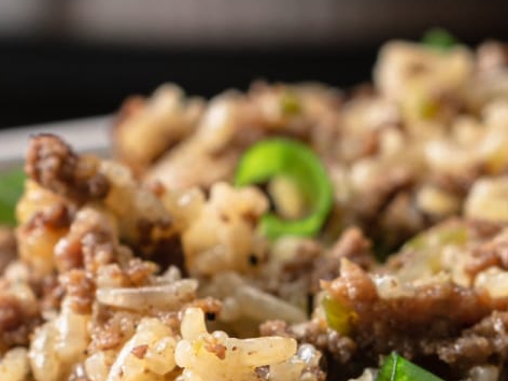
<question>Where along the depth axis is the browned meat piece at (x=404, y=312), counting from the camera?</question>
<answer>0.268 meters</answer>
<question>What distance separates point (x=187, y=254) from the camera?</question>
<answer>0.288 meters</answer>
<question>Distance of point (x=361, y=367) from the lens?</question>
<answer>0.270 meters</answer>
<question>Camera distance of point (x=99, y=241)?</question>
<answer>0.276 meters</answer>
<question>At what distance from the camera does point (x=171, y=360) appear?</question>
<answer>0.255 meters</answer>
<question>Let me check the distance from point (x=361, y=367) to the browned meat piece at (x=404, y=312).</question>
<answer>0.007 meters</answer>
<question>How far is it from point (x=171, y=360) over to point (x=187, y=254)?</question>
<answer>0.035 meters</answer>
